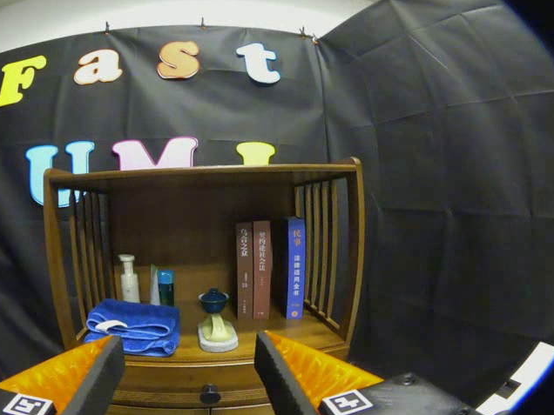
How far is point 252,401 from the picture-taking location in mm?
441

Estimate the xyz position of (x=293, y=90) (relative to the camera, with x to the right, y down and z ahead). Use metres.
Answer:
(0.118, -0.639, 1.286)

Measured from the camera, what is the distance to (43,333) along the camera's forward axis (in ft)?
2.757

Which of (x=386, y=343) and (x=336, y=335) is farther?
(x=386, y=343)

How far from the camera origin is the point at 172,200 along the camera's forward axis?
0.747 m

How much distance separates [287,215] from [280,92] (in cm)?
76.9

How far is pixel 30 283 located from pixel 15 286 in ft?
0.339

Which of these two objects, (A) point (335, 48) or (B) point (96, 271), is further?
(A) point (335, 48)

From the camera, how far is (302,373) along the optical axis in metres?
0.100

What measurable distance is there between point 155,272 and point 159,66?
103.7 centimetres

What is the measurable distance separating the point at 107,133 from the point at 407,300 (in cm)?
139.5

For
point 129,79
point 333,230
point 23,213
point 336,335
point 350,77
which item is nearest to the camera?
point 336,335

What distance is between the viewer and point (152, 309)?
0.529m

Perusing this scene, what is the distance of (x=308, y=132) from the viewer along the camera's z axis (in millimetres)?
1289

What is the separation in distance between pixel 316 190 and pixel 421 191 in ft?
1.669

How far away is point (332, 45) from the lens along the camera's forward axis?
4.261ft

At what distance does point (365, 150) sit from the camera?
1.194m

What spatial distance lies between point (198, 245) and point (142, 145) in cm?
57.2

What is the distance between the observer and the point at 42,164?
33.74 inches

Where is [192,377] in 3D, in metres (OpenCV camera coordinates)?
(-0.127, 0.354, 0.415)

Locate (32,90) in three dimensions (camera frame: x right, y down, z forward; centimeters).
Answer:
(-104.0, -66.1, 83.5)

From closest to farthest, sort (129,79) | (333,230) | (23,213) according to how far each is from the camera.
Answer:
(333,230), (23,213), (129,79)

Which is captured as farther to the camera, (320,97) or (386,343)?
(320,97)
